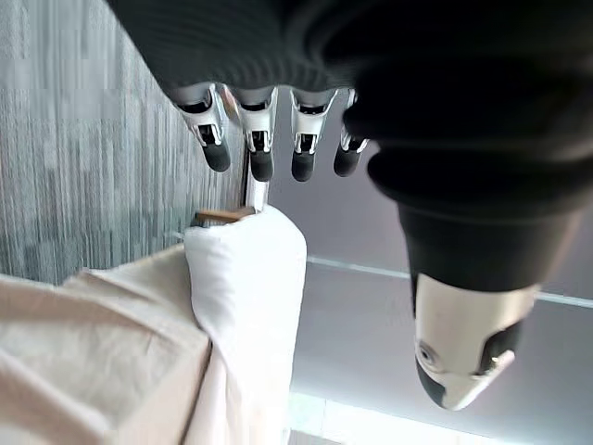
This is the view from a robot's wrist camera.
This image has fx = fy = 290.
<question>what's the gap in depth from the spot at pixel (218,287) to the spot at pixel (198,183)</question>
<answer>Around 781 mm.</answer>
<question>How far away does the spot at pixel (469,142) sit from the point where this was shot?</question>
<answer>Around 50 mm.</answer>
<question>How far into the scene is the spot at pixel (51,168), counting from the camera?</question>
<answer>Around 633 mm.</answer>
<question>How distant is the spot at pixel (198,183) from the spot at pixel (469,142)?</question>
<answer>Around 1304 mm.</answer>
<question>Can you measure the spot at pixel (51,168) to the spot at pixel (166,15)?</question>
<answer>Around 776 mm.</answer>
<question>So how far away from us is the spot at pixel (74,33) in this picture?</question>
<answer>Around 624 mm.</answer>
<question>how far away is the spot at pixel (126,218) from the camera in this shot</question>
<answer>Around 874 mm.</answer>
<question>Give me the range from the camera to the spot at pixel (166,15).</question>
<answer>Around 61 mm.</answer>
